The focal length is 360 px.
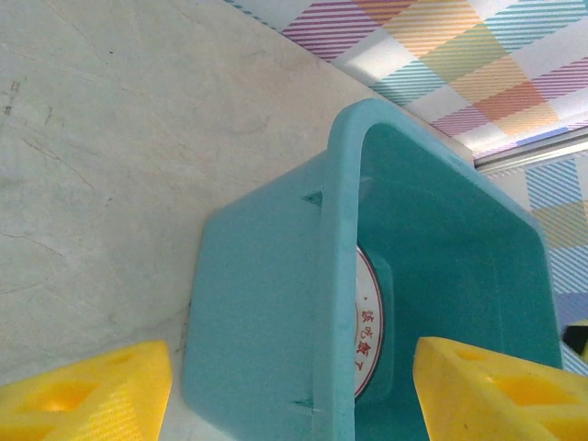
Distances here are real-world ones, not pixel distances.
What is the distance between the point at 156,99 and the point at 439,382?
31.0 centimetres

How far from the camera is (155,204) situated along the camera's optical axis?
295 millimetres

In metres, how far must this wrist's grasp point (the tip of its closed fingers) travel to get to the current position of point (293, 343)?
0.088

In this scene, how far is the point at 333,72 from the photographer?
49.3 centimetres

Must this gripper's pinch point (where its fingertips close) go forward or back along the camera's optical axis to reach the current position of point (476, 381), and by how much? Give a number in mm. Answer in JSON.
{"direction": "back", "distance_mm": 26}

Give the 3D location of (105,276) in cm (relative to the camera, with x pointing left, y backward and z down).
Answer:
(13.3, -26.0, 3.9)

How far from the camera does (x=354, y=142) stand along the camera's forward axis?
18.1 centimetres

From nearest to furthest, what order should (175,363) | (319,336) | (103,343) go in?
(319,336)
(103,343)
(175,363)

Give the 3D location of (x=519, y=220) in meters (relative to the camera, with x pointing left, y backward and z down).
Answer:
(-0.223, -0.345, -0.002)

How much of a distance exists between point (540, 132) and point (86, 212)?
806 mm

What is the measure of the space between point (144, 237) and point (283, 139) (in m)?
0.195

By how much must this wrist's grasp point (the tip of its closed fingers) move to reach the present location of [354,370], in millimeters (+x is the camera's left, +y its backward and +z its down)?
(-26, -56, 27)

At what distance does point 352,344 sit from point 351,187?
2.81 inches

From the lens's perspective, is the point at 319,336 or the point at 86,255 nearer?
the point at 319,336

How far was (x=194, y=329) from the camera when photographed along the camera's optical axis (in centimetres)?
28.0

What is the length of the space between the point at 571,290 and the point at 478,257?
0.435 meters

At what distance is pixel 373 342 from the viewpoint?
37.2 cm

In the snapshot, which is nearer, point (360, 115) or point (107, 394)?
point (107, 394)

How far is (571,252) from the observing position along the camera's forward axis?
0.690 meters

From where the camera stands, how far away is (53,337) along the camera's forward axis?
232mm

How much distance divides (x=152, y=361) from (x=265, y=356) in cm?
12.3

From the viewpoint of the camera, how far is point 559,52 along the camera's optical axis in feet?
1.606

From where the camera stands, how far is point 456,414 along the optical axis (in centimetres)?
7.2

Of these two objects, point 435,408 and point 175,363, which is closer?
point 435,408

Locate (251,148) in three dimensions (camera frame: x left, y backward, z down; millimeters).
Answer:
(39, -373, -76)

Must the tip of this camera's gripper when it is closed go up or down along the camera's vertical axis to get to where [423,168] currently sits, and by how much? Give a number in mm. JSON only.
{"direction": "up", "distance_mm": 73}

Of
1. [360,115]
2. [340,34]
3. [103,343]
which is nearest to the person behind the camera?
[360,115]
